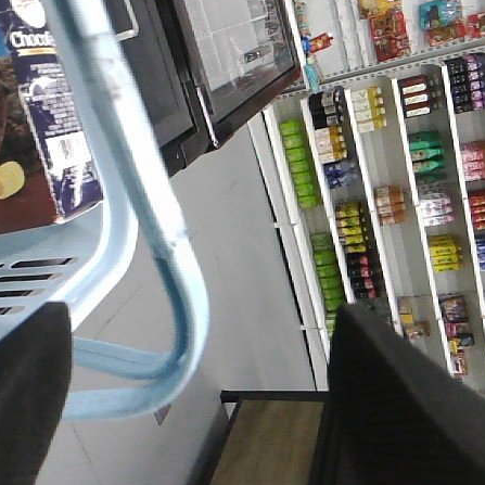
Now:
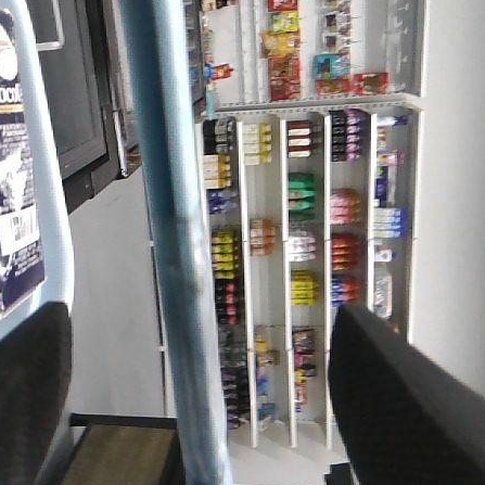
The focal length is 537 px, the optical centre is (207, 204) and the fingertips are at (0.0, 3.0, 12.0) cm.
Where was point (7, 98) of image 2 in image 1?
[37, 42]
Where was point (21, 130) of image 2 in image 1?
[55, 69]
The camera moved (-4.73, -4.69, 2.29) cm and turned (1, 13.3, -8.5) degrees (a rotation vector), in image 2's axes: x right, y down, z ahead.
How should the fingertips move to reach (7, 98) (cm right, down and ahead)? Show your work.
Match in image 1: (37, 42)
Lens distortion: small
With the camera's turn undone = (37, 42) rotated by (-1, -13.3, 8.5) degrees = (-83, 1)
Shift in y = 1 - 98 = -97 px
Pixels from centre = 1 - 204 = -203 px
Depth = (focal length * move down - pixels from centre * move ahead) / shift = (537 * (-4.69) - (-203) * 2.29) / (-97) = (-2518.53 - (-464.87)) / (-97) = -2053.66 / (-97) = 21.2 cm
Right of the camera = (x - centre x) * depth / focal length = (7 - 207) * 21.2 / 537 = -7.9 cm
Down from the camera = (y - centre y) * depth / focal length = (98 - 204) * 21.2 / 537 = -4.2 cm
Offset = (right, down, depth) - fingertips = (-7.9, -4.2, 21.2) - (0.0, 3.0, 12.0) = (-7.9, -7.2, 9.2) cm
Between the fingers? no
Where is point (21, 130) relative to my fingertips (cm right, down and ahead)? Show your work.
Match in image 1: (55, 69)
Lens distortion: small
With the camera's turn undone = (55, 69) rotated by (-1, -13.3, 8.5) degrees = (-66, 34)
Shift in y = 34 - 130 = -96 px
Pixels from centre = 34 - 204 = -170 px
Depth = (focal length * move down - pixels from centre * move ahead) / shift = (537 * (-4.69) - (-170) * 2.29) / (-96) = (-2518.53 - (-389.3)) / (-96) = -2129.23 / (-96) = 22.2 cm
Right of the camera = (x - centre x) * depth / focal length = (21 - 207) * 22.2 / 537 = -7.7 cm
Down from the camera = (y - centre y) * depth / focal length = (130 - 204) * 22.2 / 537 = -3.1 cm
Offset = (right, down, depth) - fingertips = (-7.7, -3.1, 22.2) - (0.0, 3.0, 12.0) = (-7.7, -6.1, 10.2) cm
Between the fingers? no
